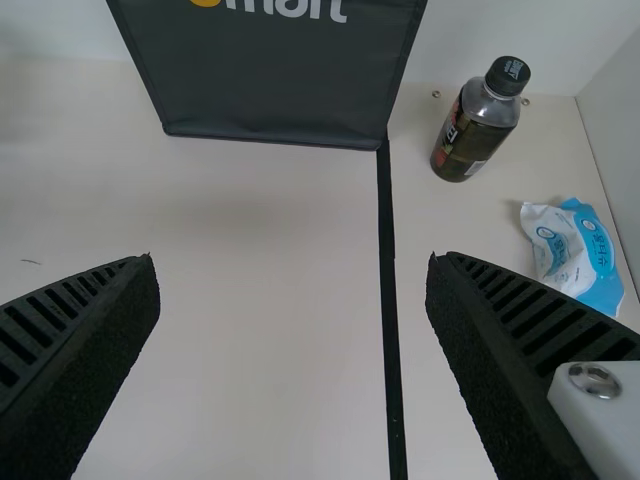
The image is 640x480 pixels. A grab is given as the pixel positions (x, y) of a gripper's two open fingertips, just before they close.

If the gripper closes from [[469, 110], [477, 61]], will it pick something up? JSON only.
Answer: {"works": false, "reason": "slips"}

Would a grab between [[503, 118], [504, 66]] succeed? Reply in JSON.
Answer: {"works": true}

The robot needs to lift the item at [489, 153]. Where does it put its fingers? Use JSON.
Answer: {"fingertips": [[458, 83], [535, 111]]}

